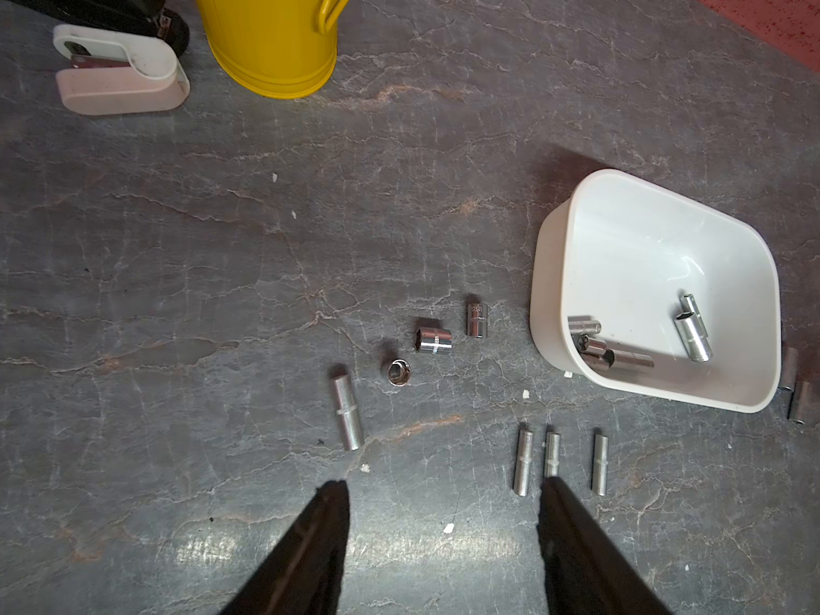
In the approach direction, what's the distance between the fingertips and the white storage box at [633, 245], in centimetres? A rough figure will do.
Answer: 29 centimetres
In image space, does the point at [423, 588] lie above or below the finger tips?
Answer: below
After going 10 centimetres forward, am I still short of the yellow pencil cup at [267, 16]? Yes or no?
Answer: yes
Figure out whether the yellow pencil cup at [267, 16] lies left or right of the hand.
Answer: left
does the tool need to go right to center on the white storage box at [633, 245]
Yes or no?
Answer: yes
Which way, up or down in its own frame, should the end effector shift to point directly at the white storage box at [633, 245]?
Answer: down
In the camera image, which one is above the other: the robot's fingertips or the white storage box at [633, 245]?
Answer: the white storage box at [633, 245]
